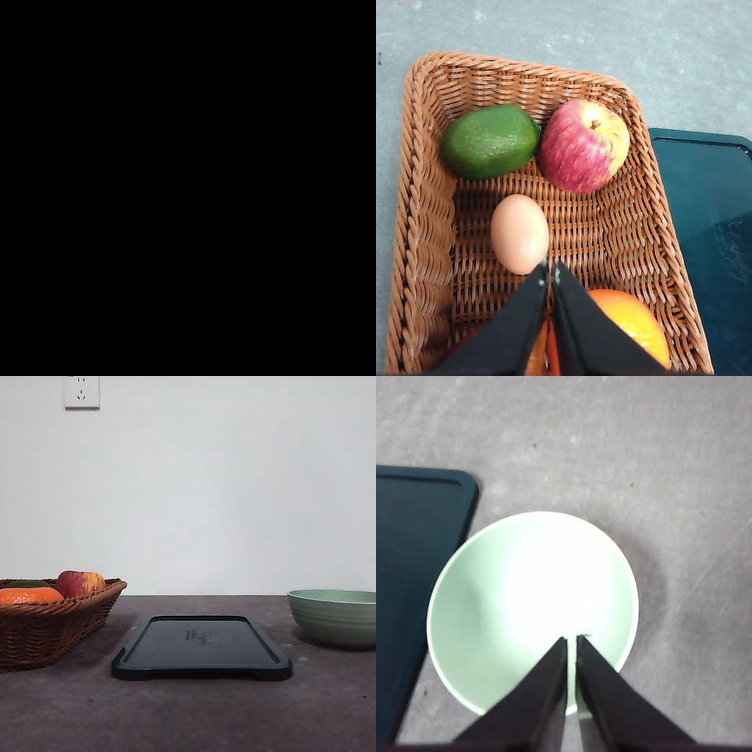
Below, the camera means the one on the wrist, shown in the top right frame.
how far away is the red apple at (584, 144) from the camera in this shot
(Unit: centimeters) roughly 26.6 centimeters
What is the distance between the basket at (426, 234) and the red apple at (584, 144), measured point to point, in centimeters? roughly 12.8 centimeters
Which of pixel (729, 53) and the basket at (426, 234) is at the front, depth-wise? the basket at (426, 234)
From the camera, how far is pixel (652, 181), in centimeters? roughly 29.3 centimeters
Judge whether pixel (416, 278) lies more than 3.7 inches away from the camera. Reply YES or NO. YES
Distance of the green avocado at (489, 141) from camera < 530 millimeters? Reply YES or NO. YES
